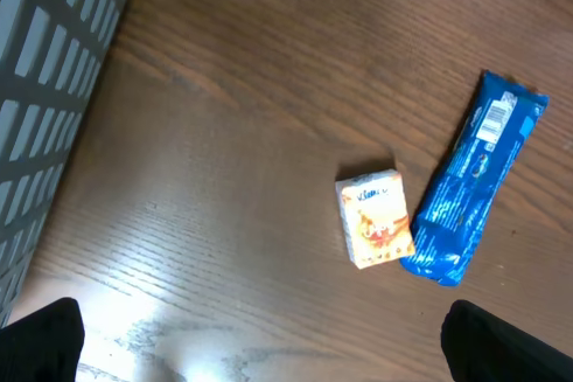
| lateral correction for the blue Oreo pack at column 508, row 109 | Right. |
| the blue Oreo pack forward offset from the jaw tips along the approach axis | 24.5cm. |
